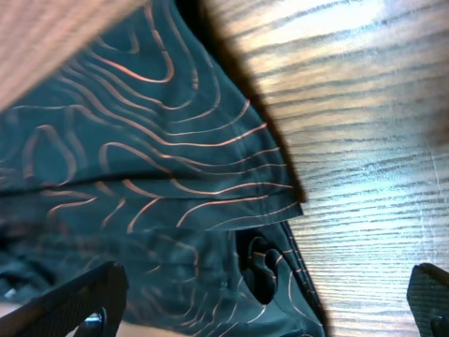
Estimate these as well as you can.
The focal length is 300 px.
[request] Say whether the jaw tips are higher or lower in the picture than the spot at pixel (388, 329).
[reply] Higher
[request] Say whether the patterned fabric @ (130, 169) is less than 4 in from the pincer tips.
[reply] No
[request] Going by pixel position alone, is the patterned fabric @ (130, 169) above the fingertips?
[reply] Yes
